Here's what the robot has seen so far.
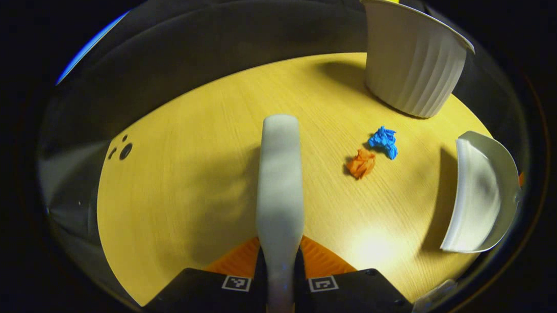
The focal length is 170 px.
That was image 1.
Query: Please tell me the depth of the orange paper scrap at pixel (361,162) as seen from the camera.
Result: approx. 177 millimeters
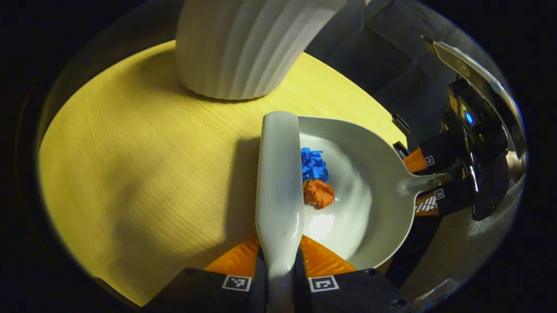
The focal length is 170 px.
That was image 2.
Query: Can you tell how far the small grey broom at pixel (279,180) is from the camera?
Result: approx. 114 millimeters
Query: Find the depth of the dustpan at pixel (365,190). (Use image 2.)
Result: approx. 185 millimeters
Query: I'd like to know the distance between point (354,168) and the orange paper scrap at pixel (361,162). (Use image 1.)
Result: approx. 11 millimeters
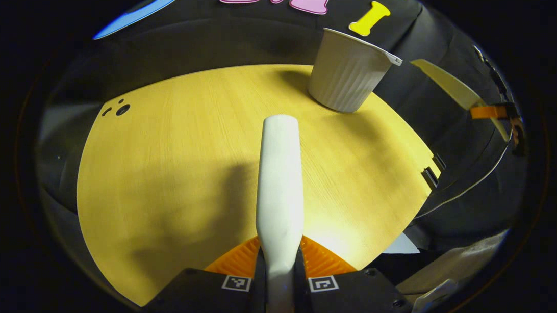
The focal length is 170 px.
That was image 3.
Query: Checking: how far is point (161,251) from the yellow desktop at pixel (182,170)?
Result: approx. 141 millimeters
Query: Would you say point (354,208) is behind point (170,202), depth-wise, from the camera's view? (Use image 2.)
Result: yep
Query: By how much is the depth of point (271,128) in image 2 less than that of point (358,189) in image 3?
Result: 98 millimeters
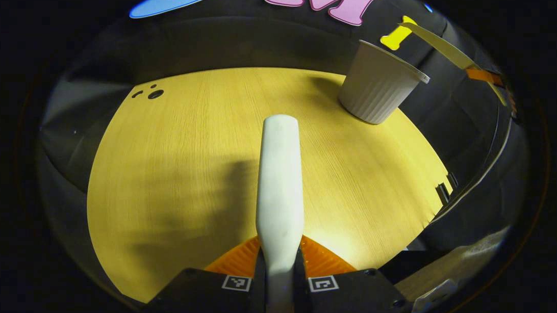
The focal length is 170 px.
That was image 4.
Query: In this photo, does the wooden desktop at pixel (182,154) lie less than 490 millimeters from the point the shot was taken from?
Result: yep
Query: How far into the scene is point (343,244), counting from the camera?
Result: approx. 171 millimeters
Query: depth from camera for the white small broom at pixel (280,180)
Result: approx. 107 millimeters
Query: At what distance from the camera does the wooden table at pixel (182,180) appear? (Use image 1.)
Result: approx. 208 millimeters
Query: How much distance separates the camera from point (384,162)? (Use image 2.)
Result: approx. 178 millimeters
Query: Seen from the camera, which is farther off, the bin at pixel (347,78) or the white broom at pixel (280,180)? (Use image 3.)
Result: the bin
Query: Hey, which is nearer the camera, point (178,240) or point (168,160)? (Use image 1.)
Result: point (178,240)
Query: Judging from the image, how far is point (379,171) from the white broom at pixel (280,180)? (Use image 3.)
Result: approx. 242 millimeters
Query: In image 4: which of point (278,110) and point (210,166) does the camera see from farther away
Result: point (278,110)
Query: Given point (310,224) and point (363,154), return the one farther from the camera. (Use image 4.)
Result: point (363,154)
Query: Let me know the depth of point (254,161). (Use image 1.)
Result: approx. 214 millimeters
